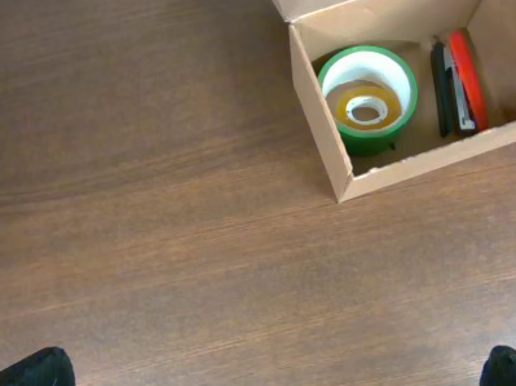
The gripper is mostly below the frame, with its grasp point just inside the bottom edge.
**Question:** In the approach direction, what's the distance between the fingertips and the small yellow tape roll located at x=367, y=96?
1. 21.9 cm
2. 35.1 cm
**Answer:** 2

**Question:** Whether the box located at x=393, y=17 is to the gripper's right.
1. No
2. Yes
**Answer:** 2

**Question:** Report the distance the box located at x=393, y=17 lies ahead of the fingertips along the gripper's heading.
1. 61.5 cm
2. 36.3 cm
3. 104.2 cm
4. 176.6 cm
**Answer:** 2

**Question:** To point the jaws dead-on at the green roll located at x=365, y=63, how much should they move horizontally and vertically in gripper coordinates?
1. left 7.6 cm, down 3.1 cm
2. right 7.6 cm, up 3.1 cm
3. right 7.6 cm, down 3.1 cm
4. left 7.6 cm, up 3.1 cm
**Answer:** 2

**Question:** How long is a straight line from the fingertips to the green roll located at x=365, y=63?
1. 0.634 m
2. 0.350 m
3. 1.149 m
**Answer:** 2

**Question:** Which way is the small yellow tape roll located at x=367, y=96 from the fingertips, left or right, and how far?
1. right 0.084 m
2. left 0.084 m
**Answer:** 1

